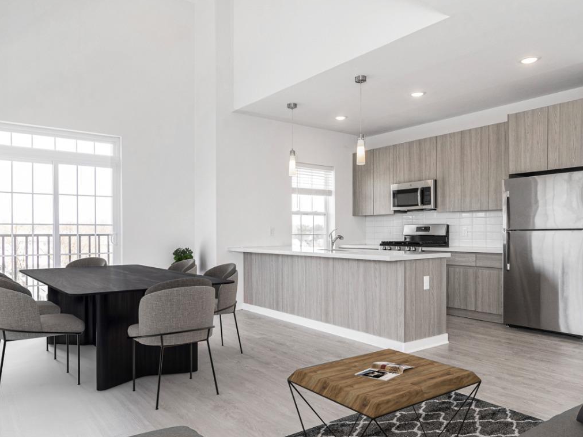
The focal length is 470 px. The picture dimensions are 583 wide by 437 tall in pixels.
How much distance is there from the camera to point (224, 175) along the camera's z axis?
6.36 m

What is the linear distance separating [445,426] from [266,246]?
179 inches

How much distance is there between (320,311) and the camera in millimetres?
5208

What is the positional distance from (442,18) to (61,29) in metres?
4.53

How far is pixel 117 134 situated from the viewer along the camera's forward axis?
615cm

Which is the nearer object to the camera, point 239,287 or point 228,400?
point 228,400

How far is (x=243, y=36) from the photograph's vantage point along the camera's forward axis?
6.20 metres

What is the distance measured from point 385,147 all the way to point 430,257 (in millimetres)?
3269

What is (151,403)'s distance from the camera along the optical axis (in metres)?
2.99

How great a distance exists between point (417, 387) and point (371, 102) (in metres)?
4.59

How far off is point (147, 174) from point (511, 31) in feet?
15.1

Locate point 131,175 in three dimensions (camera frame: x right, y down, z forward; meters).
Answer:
(-2.13, -0.56, 6.23)

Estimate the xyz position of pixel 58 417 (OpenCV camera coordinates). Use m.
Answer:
(-1.40, 1.20, 2.78)

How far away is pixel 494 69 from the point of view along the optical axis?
4719 millimetres

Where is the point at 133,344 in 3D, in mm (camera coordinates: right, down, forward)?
(-1131, 900, 3322)

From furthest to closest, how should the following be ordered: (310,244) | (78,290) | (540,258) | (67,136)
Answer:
(310,244)
(67,136)
(540,258)
(78,290)

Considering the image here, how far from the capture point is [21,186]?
5.60 meters

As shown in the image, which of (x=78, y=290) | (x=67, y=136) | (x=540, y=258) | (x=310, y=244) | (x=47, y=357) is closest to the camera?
(x=78, y=290)

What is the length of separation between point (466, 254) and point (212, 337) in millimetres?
3259

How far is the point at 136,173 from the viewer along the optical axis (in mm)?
6276

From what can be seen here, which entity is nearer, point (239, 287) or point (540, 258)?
point (540, 258)

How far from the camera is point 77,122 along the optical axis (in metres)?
5.85
